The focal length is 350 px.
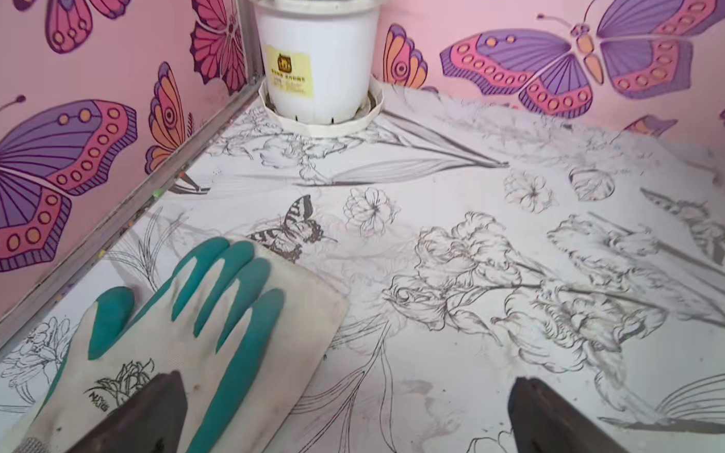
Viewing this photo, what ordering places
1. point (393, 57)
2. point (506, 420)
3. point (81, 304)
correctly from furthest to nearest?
point (393, 57)
point (81, 304)
point (506, 420)

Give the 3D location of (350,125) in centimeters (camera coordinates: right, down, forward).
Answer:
(-1.6, -11.6, 41.1)

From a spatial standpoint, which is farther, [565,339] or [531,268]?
[531,268]

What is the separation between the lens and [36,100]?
275 millimetres

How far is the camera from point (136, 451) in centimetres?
7.7

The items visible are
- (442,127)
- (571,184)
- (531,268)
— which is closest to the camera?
(531,268)

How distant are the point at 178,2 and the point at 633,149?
1.917ft

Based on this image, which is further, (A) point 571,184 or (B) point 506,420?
(A) point 571,184

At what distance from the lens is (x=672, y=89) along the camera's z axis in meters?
0.452

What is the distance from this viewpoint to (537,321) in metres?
0.283

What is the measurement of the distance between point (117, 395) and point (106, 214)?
0.243 meters

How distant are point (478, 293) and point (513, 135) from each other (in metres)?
0.244

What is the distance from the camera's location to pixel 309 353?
0.802ft

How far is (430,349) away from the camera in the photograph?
26.3 centimetres

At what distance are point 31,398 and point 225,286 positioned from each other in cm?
13.0

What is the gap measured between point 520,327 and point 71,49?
0.439m

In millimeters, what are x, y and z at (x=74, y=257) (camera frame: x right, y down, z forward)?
(-282, 27, 332)

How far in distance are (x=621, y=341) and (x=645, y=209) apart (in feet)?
0.564

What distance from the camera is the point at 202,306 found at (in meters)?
0.237

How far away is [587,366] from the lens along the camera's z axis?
26.4 cm

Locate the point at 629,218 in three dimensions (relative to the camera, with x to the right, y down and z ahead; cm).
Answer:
(27.2, -0.9, 36.4)

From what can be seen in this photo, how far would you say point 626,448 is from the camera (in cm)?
23.2

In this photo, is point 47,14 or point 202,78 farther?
point 202,78
